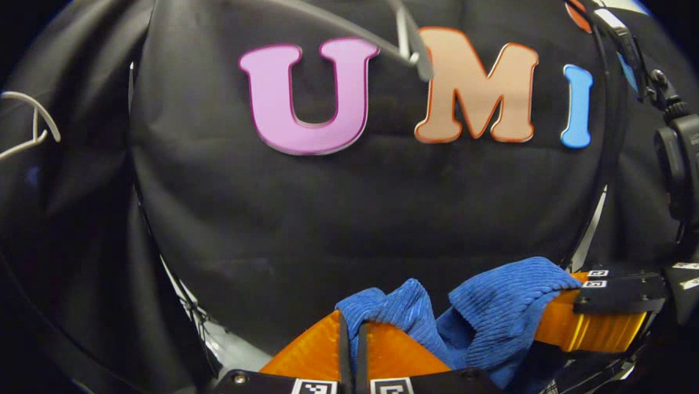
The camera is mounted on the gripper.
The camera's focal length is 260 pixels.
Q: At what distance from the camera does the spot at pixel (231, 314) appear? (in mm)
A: 651
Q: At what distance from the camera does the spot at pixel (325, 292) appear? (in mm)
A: 643
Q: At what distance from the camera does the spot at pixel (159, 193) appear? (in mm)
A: 519
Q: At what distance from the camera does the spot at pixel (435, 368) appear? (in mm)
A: 76
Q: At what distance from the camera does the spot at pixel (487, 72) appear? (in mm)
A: 428
